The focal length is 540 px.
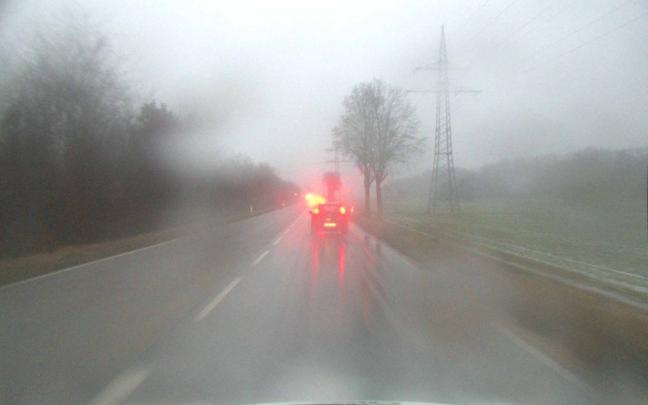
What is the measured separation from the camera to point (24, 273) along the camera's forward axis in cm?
1105

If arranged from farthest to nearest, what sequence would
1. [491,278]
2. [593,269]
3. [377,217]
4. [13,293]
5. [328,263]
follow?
[377,217] → [593,269] → [328,263] → [491,278] → [13,293]

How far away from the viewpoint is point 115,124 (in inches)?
1065

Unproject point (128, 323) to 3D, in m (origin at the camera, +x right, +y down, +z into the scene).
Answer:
(-2.53, 1.49, 6.85)

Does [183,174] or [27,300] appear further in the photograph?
[183,174]

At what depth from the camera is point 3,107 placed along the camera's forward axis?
23.9m

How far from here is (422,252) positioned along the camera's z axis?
15994mm

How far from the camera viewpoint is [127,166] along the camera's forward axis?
28.1 metres

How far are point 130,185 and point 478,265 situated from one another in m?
20.7

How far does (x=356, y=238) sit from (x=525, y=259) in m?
9.94

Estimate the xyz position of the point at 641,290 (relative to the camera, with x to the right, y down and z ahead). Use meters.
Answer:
(10.32, 2.89, 18.02)

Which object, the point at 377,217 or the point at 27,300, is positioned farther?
the point at 377,217

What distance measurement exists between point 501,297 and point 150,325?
17.7 ft

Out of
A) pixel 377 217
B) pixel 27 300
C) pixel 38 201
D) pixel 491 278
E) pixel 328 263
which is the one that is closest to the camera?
pixel 27 300

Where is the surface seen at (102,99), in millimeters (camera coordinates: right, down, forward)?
(-10718, -4511, 25795)

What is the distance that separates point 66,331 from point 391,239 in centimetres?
1687

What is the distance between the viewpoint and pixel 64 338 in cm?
607

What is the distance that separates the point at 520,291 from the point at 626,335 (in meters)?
2.87

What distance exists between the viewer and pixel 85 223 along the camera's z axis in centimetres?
2332

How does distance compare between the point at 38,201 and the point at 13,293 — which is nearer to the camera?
the point at 13,293

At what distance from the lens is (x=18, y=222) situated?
767 inches

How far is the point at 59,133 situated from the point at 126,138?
817 cm

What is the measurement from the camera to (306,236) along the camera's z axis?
22972 mm
